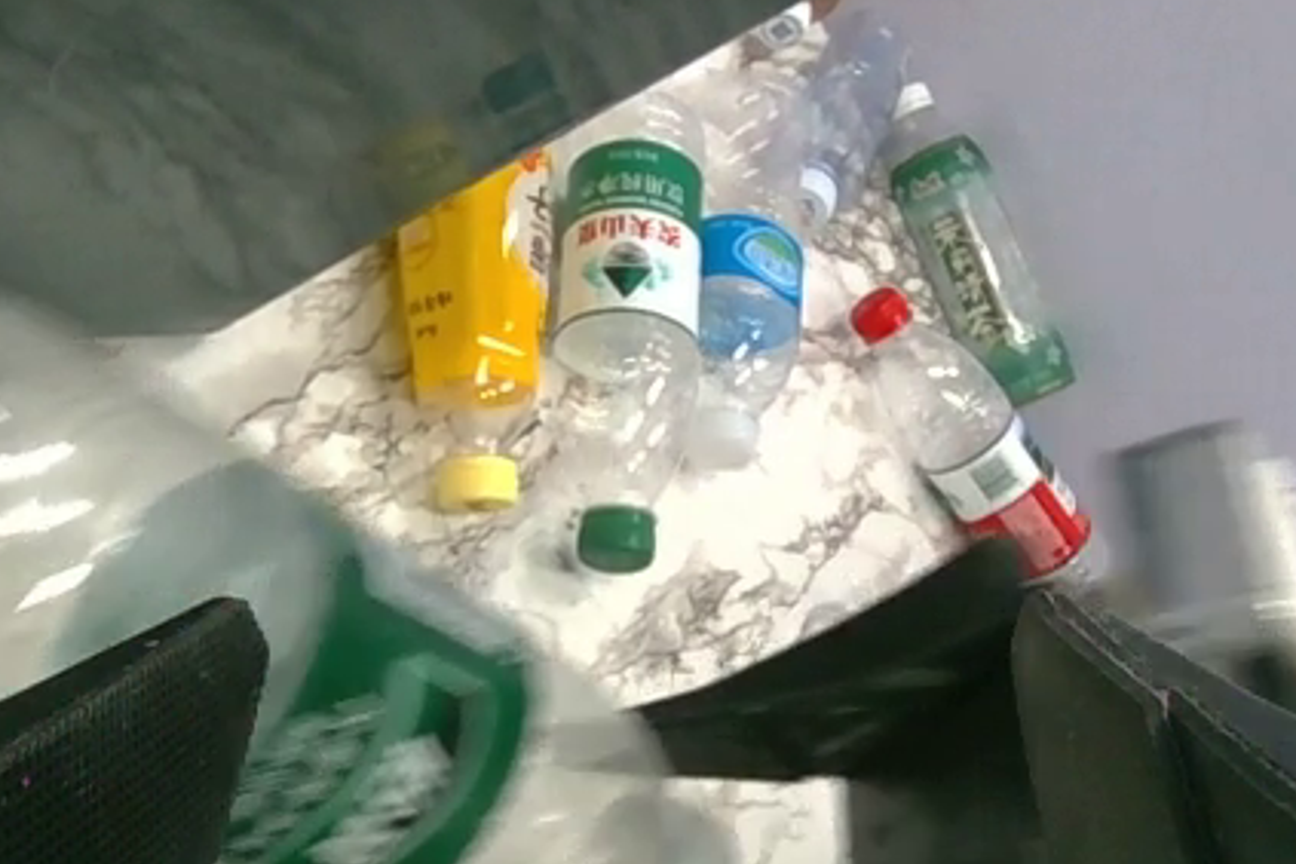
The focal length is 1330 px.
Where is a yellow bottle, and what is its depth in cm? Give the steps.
Position in the image: (473, 249)
Edge pixels: (409, 332), (540, 332)
Size in pixels = 540 - 409 = 131 px
Actual size ≈ 5.1 cm
Distance from the camera = focal length · actual size / size in pixels = 1330 · 5.1 / 131 = 51.8 cm
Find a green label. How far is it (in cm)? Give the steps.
Position in the image: (626, 197)
Edge pixels: (558, 229), (696, 235)
Size in pixels = √((696 - 558)² + (235 - 229)²) = 138 px
Actual size ≈ 6.1 cm
Distance from the camera = focal length · actual size / size in pixels = 1330 · 6.1 / 138 = 58.8 cm
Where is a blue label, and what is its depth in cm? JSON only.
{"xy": [755, 249], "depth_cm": 64.0}
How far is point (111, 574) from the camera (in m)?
0.176
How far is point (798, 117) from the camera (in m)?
0.726
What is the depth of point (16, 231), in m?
0.332
